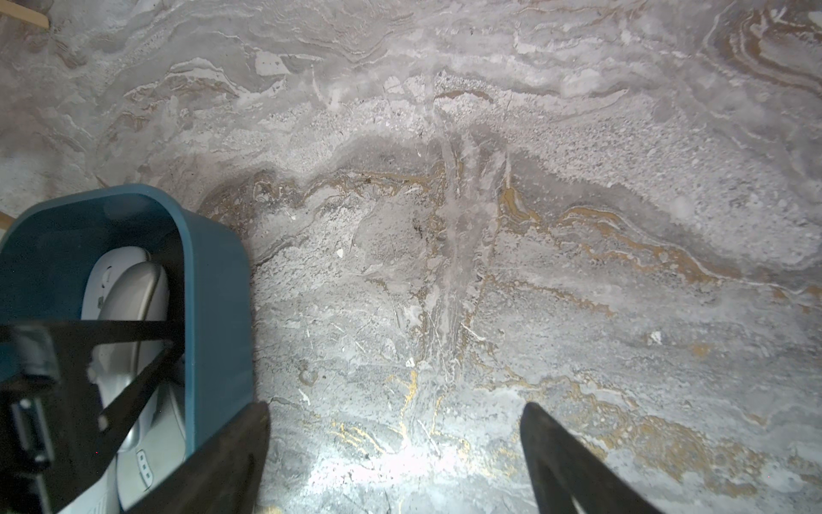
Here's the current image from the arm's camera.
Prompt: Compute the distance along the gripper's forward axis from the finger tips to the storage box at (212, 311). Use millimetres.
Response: ~75 millimetres

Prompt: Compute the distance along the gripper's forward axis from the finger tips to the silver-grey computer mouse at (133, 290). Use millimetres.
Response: ~98 millimetres

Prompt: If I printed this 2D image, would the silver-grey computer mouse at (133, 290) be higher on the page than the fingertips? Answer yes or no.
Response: yes

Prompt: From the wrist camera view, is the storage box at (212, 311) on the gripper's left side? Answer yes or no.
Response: yes

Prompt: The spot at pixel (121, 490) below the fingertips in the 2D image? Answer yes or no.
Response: yes

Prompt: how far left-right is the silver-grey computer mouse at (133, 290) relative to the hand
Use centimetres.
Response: 17.7 centimetres to the left

